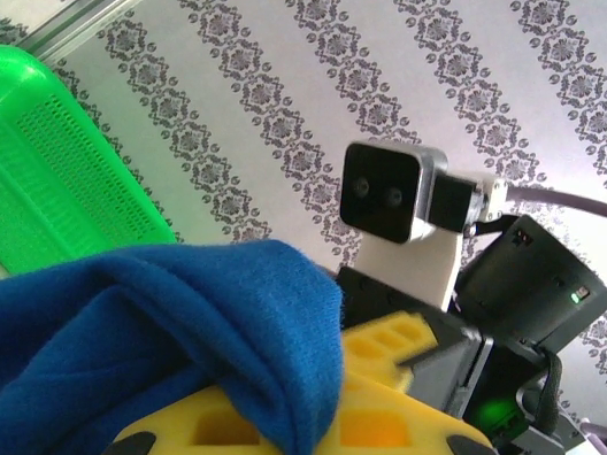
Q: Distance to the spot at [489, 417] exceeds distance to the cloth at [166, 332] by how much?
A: 18.3 cm, approximately.
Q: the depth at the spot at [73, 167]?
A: The spot at [73, 167] sits about 67.5 cm away.
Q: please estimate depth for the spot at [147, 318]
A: Depth: 8.4 cm.
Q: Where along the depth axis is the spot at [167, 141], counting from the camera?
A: It's about 70.7 cm away.
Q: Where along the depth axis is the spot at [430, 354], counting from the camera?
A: Around 14.5 cm.
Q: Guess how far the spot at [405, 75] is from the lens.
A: 66.7 cm from the camera.
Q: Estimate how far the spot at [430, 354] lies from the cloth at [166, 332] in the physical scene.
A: It's about 9.1 cm.
